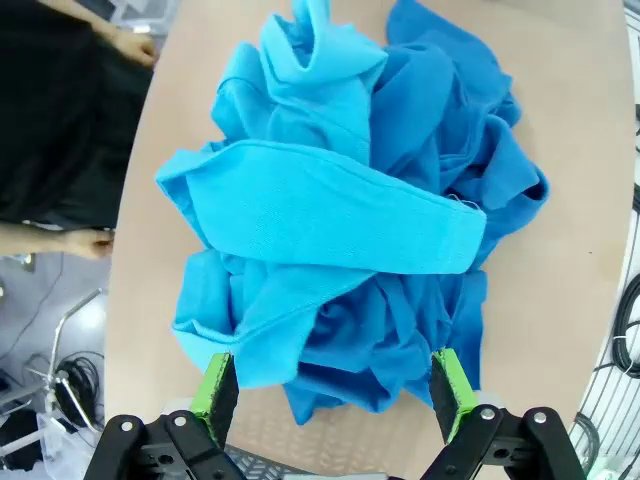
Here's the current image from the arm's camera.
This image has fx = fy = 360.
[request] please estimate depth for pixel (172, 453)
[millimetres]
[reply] 81 millimetres
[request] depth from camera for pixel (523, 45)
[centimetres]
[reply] 32.0 centimetres
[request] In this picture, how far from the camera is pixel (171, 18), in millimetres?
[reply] 1259 millimetres
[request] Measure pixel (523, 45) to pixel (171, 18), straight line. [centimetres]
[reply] 147.9 centimetres
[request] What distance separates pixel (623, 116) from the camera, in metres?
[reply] 0.298 metres
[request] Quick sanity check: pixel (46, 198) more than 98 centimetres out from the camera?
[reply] no
